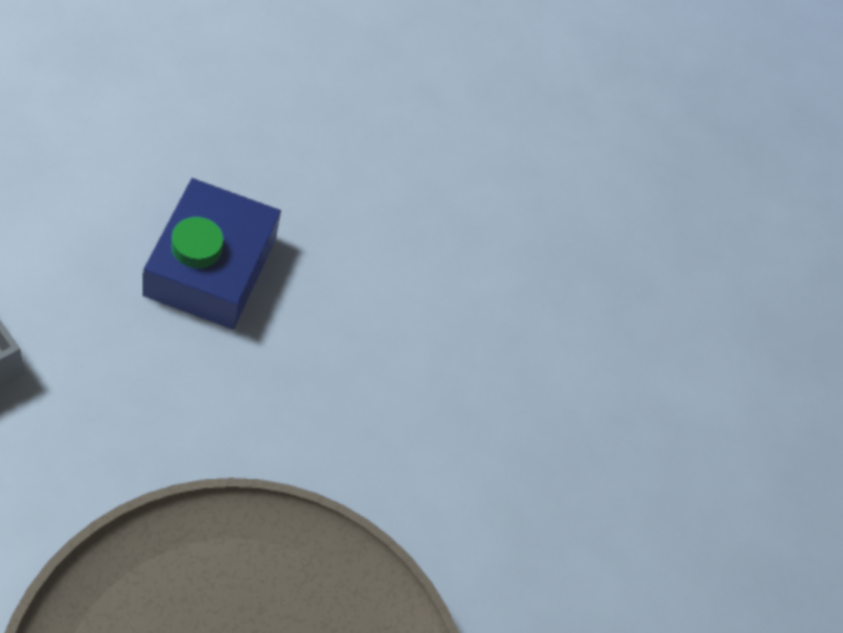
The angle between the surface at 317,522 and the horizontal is 26 degrees.
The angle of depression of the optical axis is 55 degrees.
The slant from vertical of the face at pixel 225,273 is 90 degrees.
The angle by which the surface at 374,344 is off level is 0 degrees.
